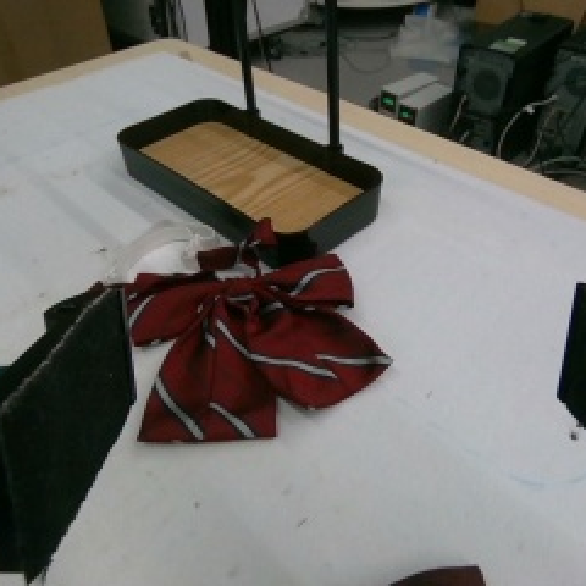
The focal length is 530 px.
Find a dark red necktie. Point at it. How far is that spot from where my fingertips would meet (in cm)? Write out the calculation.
Where the fingertips would meet: pixel (332, 323), depth: about 11.2 cm
Dark red necktie: pixel (267, 345), depth: about 27.5 cm
Forward = object depth - fingertip depth = 27.5 - 11.2 = 16.3 cm
Right of the fingertips: about -2.1 cm
Down from the fingertips: about 2.1 cm
Total distance = sqrt(forward^2 + right^2 + down^2) = sqrt(16.3^2 + (-2.1)^2 + 2.1^2) = 16.6 cm
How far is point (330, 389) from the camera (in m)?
0.26
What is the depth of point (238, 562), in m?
0.20
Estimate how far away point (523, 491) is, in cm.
22.2
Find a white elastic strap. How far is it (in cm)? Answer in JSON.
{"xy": [167, 233], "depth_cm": 35.0}
